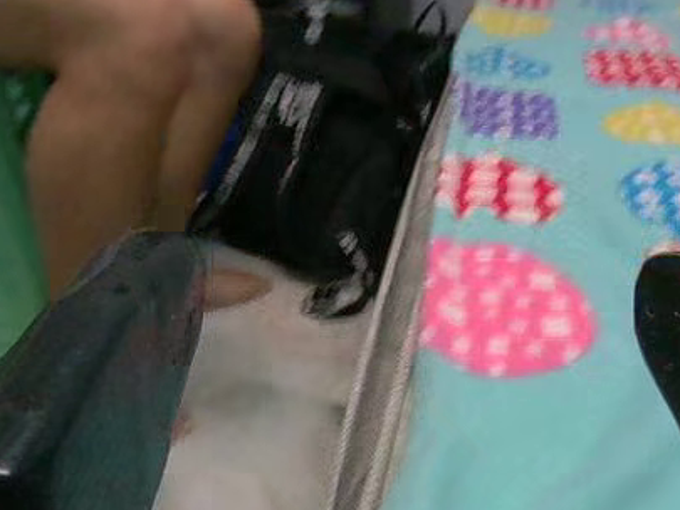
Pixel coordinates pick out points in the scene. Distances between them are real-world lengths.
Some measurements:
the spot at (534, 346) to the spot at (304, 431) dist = 551mm
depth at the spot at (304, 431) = 888mm
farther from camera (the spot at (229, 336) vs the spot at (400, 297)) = the spot at (229, 336)
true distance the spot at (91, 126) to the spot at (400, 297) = 352mm
